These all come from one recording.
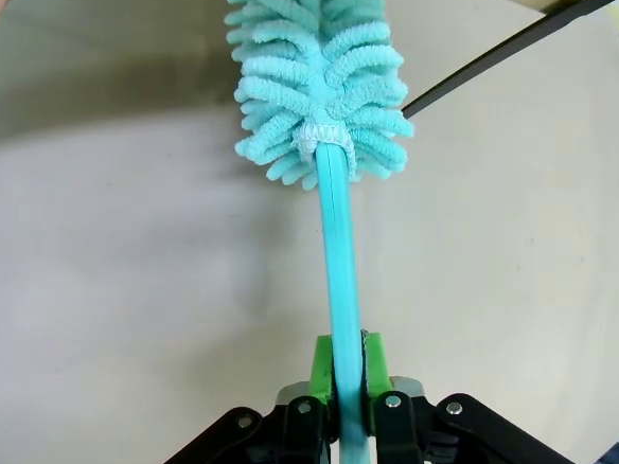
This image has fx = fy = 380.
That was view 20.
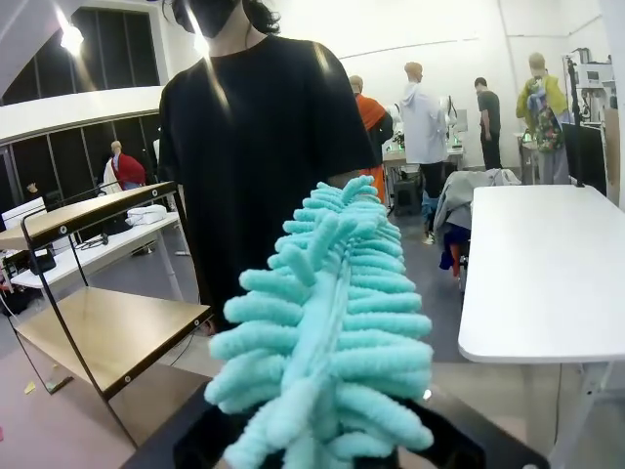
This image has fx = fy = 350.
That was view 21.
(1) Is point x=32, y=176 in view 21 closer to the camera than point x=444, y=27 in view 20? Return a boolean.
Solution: false
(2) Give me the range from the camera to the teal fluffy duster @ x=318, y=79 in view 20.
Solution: approx. 0.126 m
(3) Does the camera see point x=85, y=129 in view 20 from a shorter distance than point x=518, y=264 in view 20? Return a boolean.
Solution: true
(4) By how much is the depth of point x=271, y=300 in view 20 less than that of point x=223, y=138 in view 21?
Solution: 0.409 m
